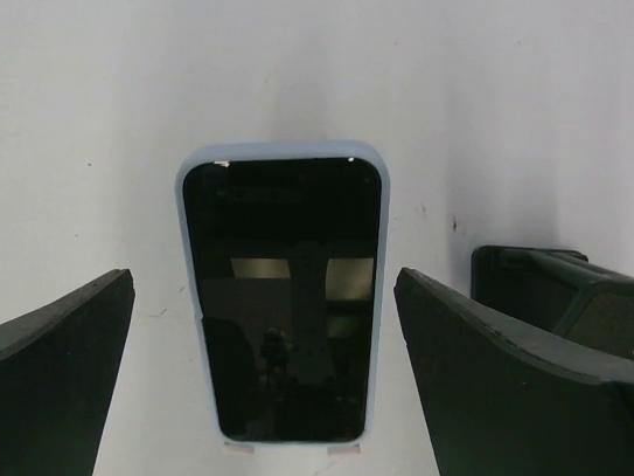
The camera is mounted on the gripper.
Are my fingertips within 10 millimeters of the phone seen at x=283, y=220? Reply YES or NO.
NO
